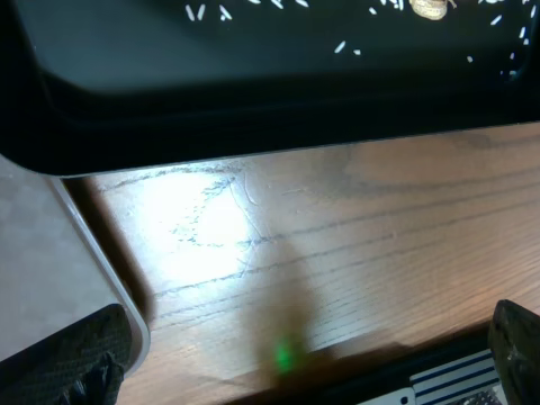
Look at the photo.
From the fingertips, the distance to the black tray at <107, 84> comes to 14.8 cm.
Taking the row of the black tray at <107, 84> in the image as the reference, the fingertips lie below it.
